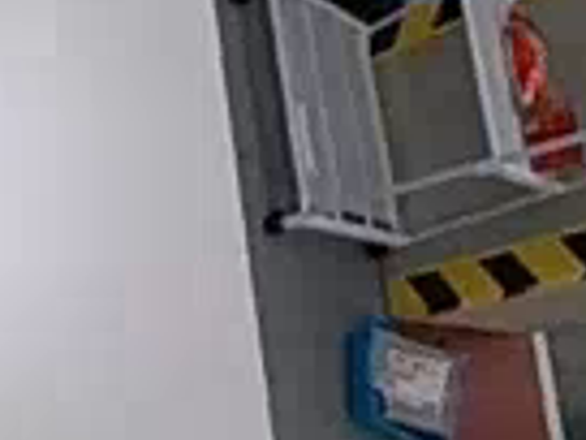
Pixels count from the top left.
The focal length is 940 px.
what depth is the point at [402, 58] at Maybe 223.1 cm.
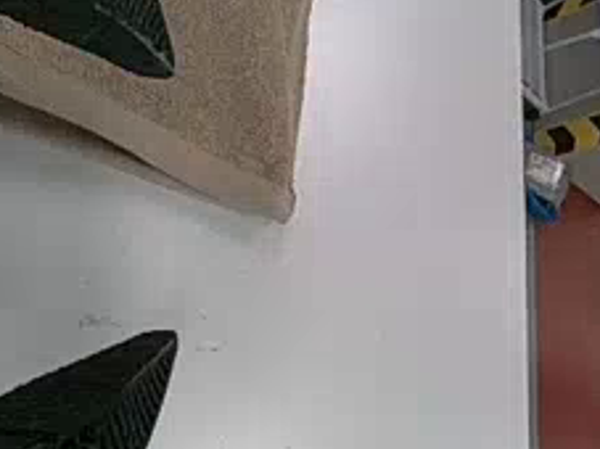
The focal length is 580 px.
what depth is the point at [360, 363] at Maybe 31.1 cm.
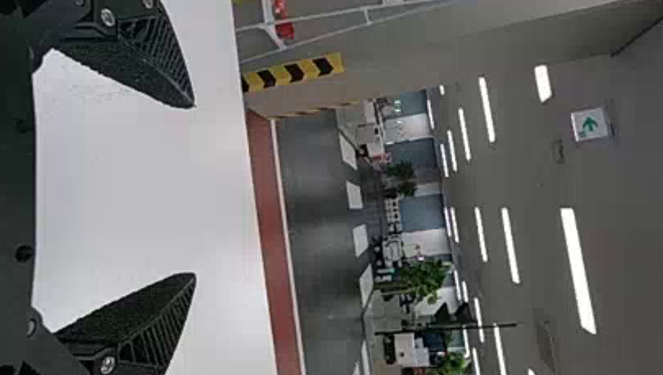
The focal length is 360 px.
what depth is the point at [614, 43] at Maybe 236.7 cm.
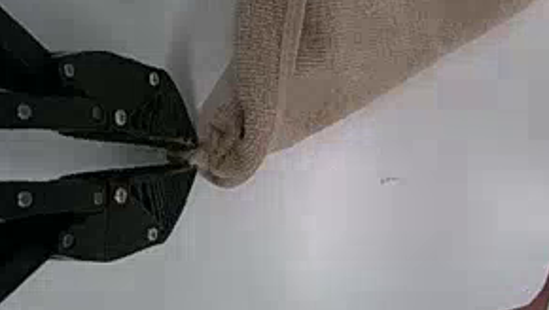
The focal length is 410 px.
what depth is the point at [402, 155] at Maybe 28.8 cm.
